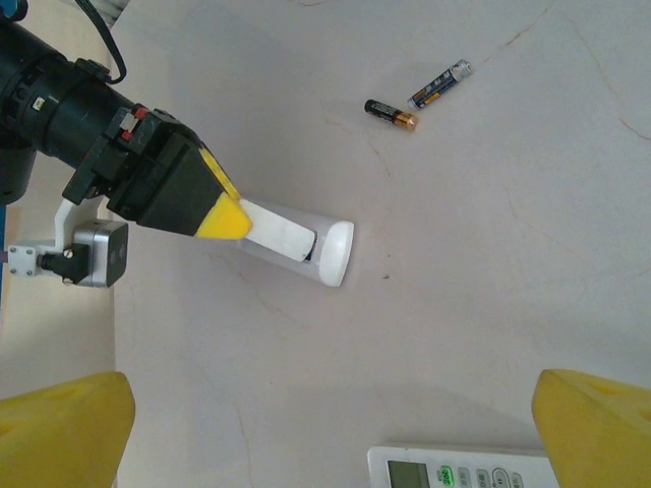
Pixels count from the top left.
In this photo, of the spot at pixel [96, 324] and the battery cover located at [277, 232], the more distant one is the spot at pixel [96, 324].
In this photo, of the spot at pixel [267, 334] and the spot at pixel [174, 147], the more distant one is the spot at pixel [267, 334].
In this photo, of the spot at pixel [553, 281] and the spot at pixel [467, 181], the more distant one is the spot at pixel [467, 181].
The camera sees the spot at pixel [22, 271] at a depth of 24.3 centimetres.
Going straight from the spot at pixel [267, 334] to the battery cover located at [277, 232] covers 11.2 centimetres.
